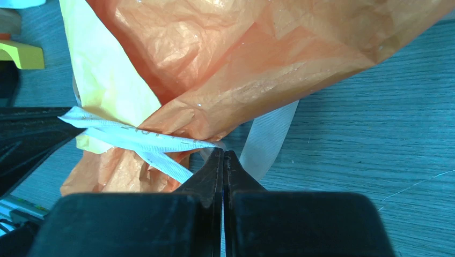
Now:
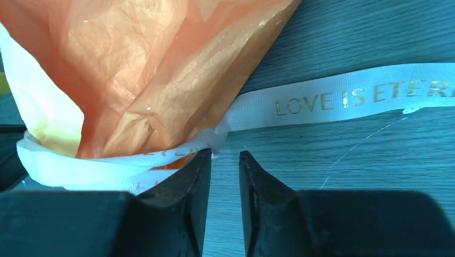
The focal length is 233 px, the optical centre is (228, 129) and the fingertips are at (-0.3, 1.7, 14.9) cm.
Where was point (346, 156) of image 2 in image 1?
[409, 189]
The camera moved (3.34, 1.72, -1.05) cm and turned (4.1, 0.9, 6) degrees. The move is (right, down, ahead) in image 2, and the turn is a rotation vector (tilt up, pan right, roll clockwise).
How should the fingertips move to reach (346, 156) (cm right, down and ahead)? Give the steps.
Same point in image 1: (409, 189)
Lens distortion: small
Without the rotation = (409, 189) rotated by (-4.1, -0.9, -6) degrees = (413, 187)
Shift in x = 413 - 346 = 67 px
Pixels from centre = 413 - 228 = 185 px
Depth = (focal length × move right - pixels from centre × move ahead) / shift = (233 × 3.34 - 185 × (-1.05)) / 67 = (778.22 - (-194.25)) / 67 = 972.47 / 67 = 14.5 cm
Right of the camera = (x - centre x) × depth / focal length = (346 - 228) × 14.5 / 233 = 7.3 cm
Down from the camera = (y - centre y) × depth / focal length = (156 - 129) × 14.5 / 233 = 1.7 cm
From the fingertips = (right, down, depth) - fingertips = (7.3, 1.7, 14.5) - (-0.3, 1.7, 14.9) = (7.6, 0.0, -0.4) cm
Between the fingers? no
